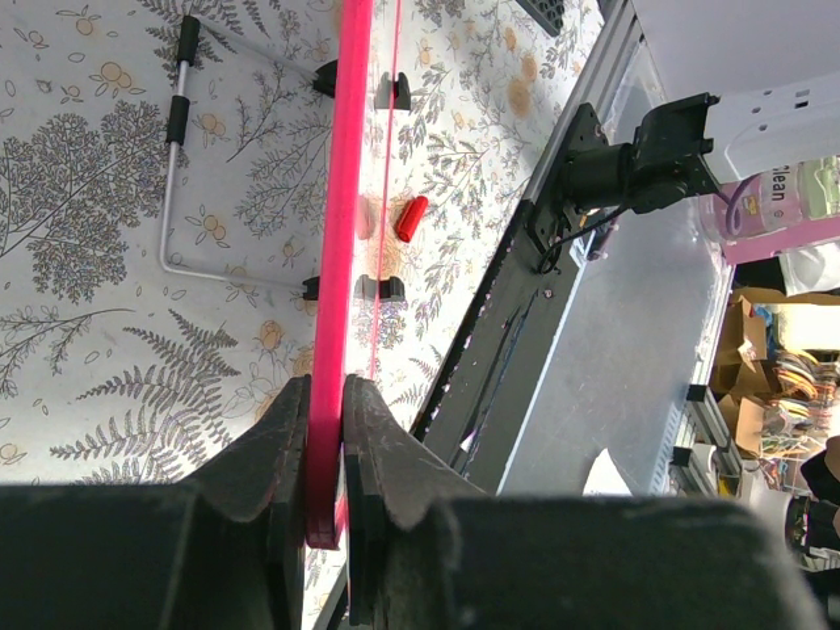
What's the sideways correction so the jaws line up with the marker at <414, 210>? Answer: Roughly 6.0 centimetres right.
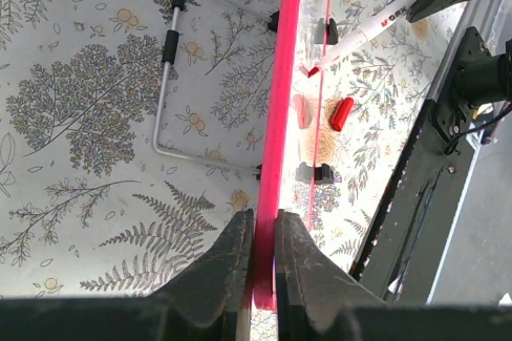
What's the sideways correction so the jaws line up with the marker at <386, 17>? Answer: Roughly 5.8 centimetres right.
